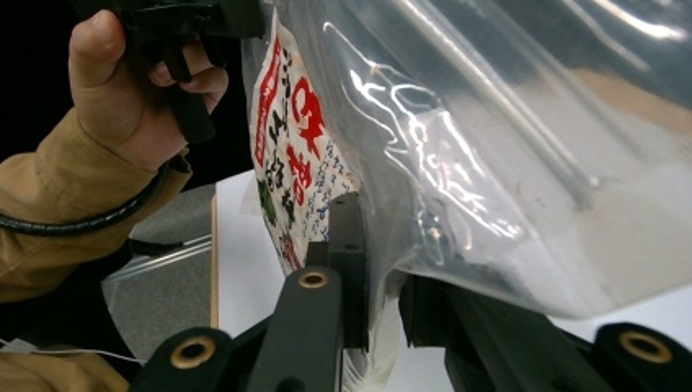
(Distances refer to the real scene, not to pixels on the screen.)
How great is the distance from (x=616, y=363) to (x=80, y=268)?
1.367 ft

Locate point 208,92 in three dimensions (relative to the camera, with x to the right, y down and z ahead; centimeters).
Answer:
(-9.7, -7.4, 25.1)

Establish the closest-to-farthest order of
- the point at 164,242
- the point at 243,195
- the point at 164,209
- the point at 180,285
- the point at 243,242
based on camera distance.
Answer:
1. the point at 243,242
2. the point at 243,195
3. the point at 180,285
4. the point at 164,242
5. the point at 164,209

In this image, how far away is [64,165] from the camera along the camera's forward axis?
257 mm

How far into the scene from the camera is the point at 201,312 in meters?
1.149

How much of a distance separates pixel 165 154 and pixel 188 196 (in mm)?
1467

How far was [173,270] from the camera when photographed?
4.289 feet

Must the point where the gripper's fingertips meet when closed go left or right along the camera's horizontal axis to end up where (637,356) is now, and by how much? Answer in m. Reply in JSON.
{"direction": "right", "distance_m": 0.034}

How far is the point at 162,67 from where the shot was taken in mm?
218

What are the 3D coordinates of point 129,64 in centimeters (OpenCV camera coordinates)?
(-13.9, -8.5, 22.7)

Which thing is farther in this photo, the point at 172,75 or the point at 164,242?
the point at 164,242

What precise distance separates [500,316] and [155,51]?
9.22 inches

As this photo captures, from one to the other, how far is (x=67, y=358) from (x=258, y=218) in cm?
22.1

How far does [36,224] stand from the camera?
0.898 ft

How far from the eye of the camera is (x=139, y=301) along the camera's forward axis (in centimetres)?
123.1

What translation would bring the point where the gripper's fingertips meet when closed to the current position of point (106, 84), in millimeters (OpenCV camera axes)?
(-159, -77, 110)

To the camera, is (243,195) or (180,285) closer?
(243,195)

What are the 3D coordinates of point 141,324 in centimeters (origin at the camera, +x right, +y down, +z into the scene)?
(-67.5, 42.3, 116.5)

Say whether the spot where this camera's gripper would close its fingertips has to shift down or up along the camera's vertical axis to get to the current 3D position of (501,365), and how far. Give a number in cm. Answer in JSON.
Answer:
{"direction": "down", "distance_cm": 1.8}

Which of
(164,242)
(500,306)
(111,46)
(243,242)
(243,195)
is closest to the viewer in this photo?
(500,306)

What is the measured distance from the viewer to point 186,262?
1.322 meters

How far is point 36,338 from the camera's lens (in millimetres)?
360

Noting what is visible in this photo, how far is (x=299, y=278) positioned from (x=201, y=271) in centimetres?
133.3

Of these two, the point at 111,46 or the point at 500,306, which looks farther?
the point at 111,46

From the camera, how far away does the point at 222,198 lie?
455 mm

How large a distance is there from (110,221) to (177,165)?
69 mm

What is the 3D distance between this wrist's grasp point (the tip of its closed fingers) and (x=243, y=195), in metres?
0.364
